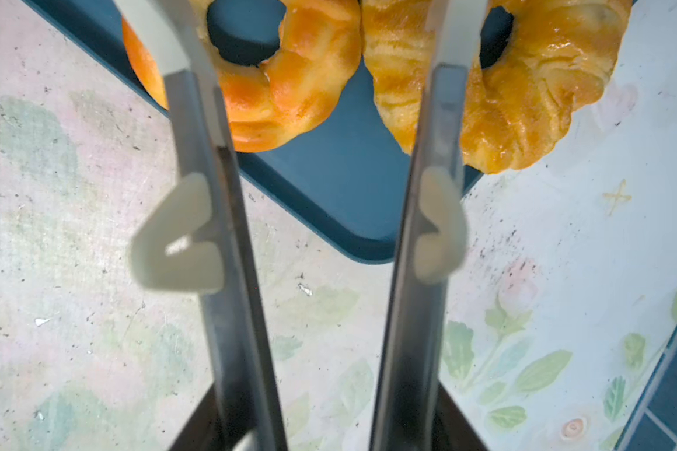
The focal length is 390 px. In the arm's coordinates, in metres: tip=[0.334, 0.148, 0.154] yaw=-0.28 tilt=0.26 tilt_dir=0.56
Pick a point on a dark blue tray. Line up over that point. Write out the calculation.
Dark blue tray: pixel (335, 174)
Spot straight below the gripper: (274, 200)
Gap right in the image ≈ 0.036 m
Gap up in the image ≈ 0.008 m
Image right, in the arm's axes = (cos(yaw), sin(yaw)) = (cos(-0.28), sin(-0.28)) = (0.961, -0.276)
Image up, in the arm's axes = (-sin(yaw), cos(yaw)) = (0.276, 0.961)
Move = gap right × image right + gap up × image up = 0.036 × (0.961, -0.276) + 0.008 × (0.276, 0.961) = (0.037, -0.002) m
Goal = tip + move = (0.334, 0.148) + (0.037, -0.002) = (0.371, 0.146) m
Length of the move = √(0.037² + (-0.002)²) = 0.037 m
Lined up before moving (within 0.02 m)? 0.037 ≥ 0.02, so no
